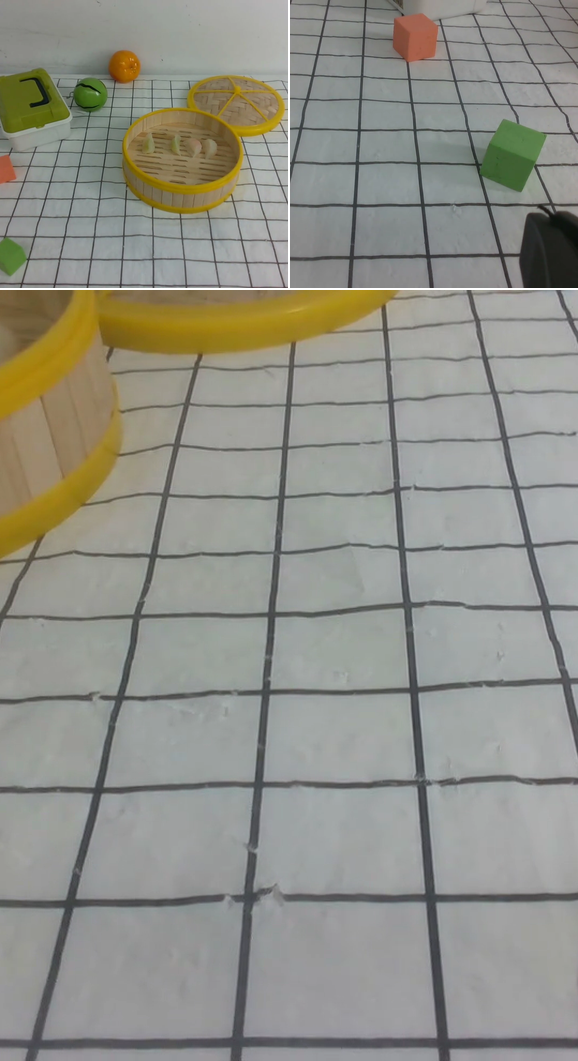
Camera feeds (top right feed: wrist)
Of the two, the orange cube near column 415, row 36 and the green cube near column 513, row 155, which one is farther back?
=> The orange cube
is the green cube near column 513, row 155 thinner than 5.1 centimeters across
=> Yes
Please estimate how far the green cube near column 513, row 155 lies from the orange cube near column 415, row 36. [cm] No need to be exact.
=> 20 centimeters
